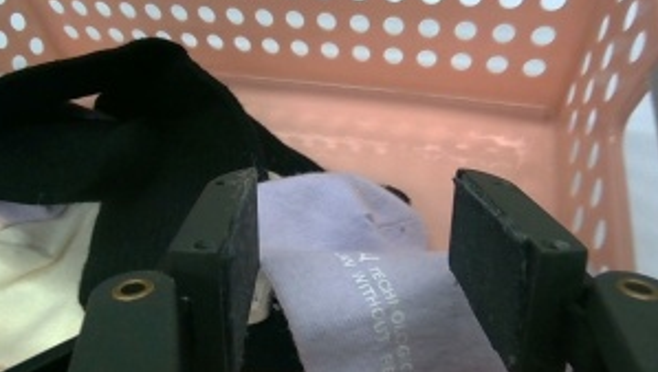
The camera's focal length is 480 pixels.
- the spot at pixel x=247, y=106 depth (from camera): 9.3 inches.
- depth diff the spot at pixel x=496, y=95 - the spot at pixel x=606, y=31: 2.1 inches.
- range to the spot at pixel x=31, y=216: 7.6 inches.
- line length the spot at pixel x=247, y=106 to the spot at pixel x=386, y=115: 2.7 inches.
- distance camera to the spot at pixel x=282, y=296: 3.4 inches.
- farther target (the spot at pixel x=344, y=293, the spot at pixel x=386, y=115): The spot at pixel x=386, y=115.
